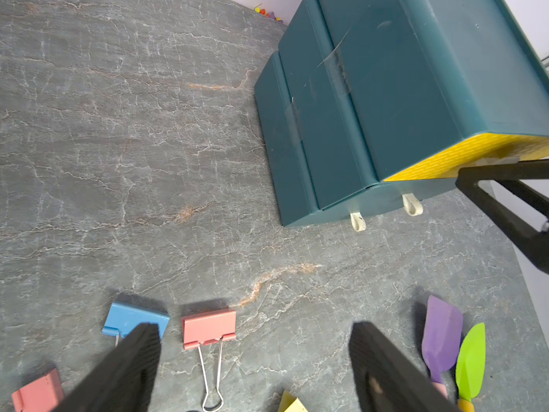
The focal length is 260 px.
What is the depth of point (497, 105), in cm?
17.2
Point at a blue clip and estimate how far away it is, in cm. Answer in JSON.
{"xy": [127, 316], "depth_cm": 22.9}
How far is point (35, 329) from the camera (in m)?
0.213
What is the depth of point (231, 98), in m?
0.378
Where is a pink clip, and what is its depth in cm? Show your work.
Pixel: (206, 327)
Opposite edges: (183, 333), (235, 324)
Size in the image = √((235 − 183)² + (333 − 324)²) = 53 px
Actual size ≈ 5.1 cm
Depth = focal length × actual size / size in the image = 260 × 5.1 / 53 = 25.0 cm
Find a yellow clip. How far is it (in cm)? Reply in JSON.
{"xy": [292, 405], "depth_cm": 25.2}
